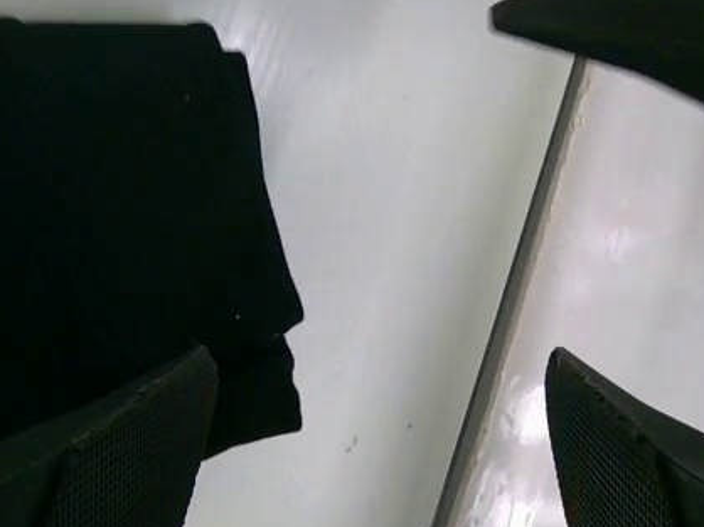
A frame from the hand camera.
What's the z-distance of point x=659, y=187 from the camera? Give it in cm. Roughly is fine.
approx. 49 cm
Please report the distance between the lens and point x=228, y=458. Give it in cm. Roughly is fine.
approx. 28 cm
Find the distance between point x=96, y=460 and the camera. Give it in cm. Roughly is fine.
approx. 9 cm
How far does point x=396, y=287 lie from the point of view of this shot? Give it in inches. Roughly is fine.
approx. 13 in
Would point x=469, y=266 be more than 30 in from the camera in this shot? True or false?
false
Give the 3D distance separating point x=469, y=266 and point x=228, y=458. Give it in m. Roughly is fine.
approx. 0.17 m
